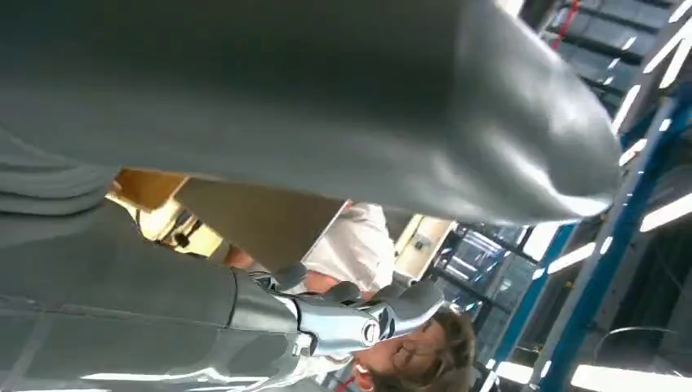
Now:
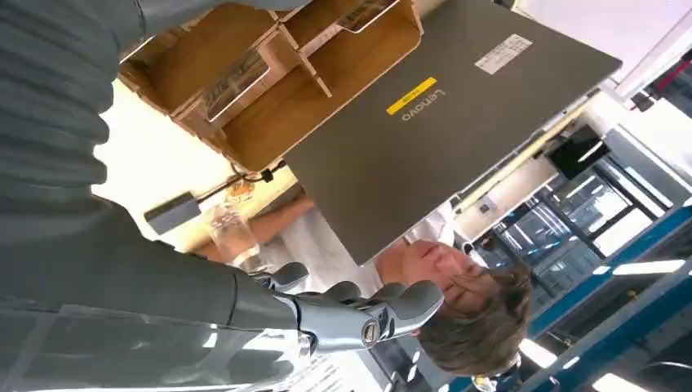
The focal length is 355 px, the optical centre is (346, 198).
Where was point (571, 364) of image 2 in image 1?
[546, 370]
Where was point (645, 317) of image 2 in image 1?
[586, 301]
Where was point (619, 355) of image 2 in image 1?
[581, 345]
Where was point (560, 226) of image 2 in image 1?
[493, 248]
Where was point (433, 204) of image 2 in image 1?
[337, 205]
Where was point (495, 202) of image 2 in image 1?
[427, 237]
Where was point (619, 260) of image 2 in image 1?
[548, 260]
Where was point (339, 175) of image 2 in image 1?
[248, 210]
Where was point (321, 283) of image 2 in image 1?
hidden
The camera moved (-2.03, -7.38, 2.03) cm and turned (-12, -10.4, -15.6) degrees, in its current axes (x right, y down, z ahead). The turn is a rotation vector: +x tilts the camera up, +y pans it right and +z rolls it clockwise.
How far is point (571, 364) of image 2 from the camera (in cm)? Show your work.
Match in image 1: (546, 370)
Lens distortion: small
With the camera's turn undone = (546, 370) rotated by (12, 10.4, 15.6) degrees = (568, 355)
Disparity in y = 355 − 364 = -9 px, too small to triangulate
Depth ≈ 328.6 cm
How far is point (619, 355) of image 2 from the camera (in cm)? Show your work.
Match in image 1: (581, 345)
Lens distortion: small
With the camera's turn undone = (581, 345) rotated by (12, 10.4, 15.6) degrees = (616, 346)
Disparity in y = 346 − 355 = -9 px, too small to triangulate
Depth ≈ 331.7 cm
